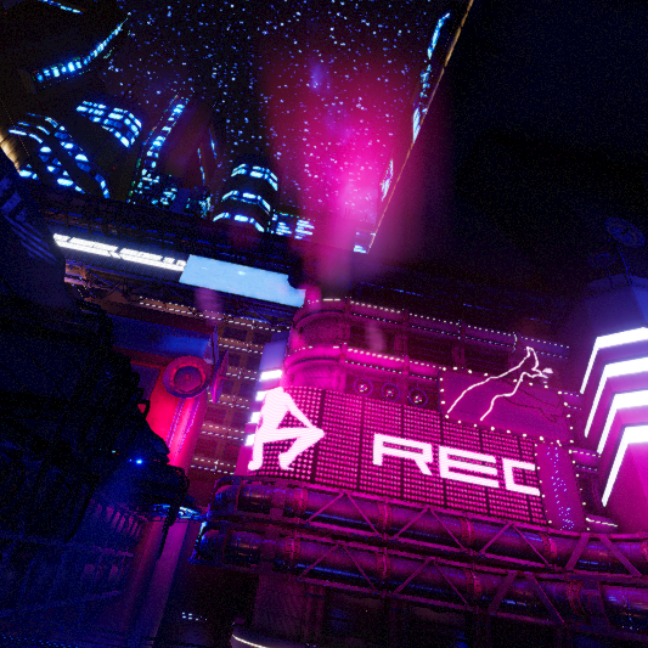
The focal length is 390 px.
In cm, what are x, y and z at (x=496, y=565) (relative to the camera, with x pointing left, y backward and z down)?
(-1103, -2568, 1557)

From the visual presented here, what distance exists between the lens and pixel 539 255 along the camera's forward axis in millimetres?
50871

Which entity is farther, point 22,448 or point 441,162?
point 441,162

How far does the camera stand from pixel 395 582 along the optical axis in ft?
68.8

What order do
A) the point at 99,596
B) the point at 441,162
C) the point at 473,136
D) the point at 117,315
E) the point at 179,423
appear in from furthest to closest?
1. the point at 441,162
2. the point at 473,136
3. the point at 117,315
4. the point at 179,423
5. the point at 99,596

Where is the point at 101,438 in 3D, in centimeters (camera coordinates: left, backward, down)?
(377, -638, 193)

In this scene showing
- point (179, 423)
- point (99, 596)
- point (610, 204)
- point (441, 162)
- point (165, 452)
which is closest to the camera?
point (165, 452)

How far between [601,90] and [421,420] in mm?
45627

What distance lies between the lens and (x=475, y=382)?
99.8ft

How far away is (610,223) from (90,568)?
1862 inches

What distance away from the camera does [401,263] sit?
43.7 metres

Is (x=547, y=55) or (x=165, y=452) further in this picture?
(x=547, y=55)

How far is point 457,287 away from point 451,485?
983 inches

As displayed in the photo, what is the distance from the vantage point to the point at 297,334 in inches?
1434

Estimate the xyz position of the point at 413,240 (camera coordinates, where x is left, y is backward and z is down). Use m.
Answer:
(-15.36, -68.16, -14.48)

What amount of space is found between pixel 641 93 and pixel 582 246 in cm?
1887

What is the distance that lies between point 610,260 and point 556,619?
28.9m

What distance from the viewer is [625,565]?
858 inches

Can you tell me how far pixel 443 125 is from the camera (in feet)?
176

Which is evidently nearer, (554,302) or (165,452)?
(165,452)

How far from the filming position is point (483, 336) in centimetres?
3425

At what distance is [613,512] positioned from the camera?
27893mm

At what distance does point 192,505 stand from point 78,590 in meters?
6.69
